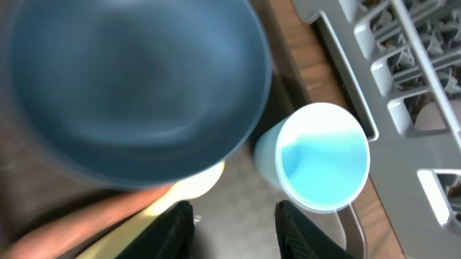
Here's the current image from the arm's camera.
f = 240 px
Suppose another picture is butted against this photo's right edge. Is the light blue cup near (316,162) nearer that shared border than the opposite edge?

yes

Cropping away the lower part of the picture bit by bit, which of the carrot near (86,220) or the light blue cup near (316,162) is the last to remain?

the light blue cup

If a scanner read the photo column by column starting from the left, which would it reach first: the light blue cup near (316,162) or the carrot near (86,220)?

the carrot

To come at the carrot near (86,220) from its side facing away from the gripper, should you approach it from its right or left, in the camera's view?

left

